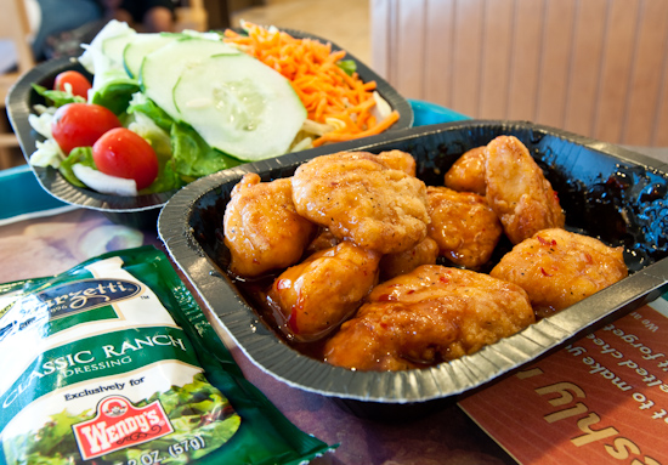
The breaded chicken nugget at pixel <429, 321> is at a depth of 19.9 centimeters.
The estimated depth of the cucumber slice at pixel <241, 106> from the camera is 30.4 centimeters.
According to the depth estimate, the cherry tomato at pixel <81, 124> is 29.9 centimeters from the camera.
